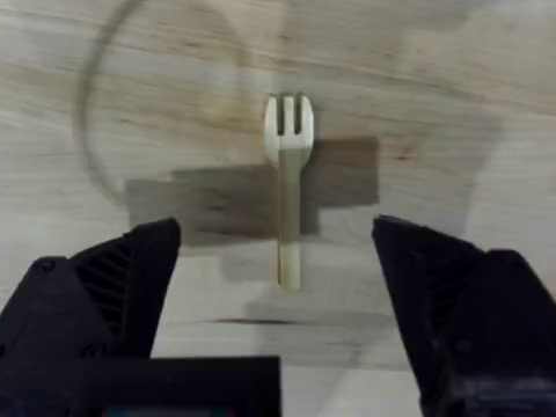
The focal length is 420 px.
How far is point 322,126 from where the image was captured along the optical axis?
8.78 inches

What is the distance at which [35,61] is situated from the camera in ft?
0.638

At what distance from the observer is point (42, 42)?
19.2 centimetres

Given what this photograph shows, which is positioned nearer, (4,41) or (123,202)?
(4,41)

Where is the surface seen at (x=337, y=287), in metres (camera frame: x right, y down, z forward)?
(0.037, 0.049, 0.263)

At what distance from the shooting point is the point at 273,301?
0.261 metres

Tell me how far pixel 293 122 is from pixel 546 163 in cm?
15.2

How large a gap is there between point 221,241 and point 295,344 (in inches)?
3.51

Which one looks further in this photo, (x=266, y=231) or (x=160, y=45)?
(x=266, y=231)

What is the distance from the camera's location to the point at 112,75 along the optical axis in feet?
0.660

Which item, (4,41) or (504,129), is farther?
(504,129)

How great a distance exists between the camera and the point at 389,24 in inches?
8.17

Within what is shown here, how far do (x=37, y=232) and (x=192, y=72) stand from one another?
0.394 ft

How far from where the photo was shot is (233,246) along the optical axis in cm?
24.3

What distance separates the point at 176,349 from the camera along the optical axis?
26.7 centimetres

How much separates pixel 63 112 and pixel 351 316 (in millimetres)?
203

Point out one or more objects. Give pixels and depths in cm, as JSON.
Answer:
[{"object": "fork", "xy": [287, 190], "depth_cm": 22.7}]

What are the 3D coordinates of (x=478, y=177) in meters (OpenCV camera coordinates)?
(0.116, -0.018, 0.245)
